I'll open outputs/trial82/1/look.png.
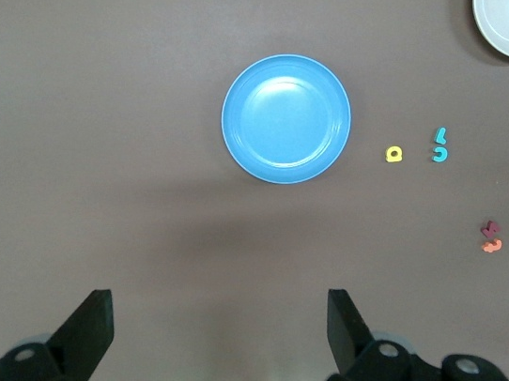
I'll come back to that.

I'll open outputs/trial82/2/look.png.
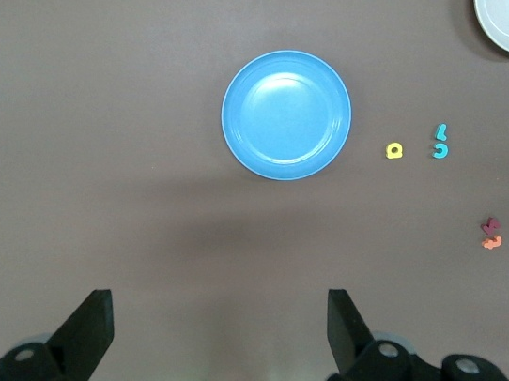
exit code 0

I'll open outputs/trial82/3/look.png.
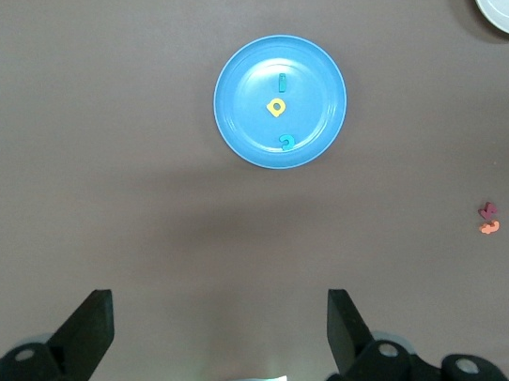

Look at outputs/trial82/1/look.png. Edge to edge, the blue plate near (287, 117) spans 19.8 cm.
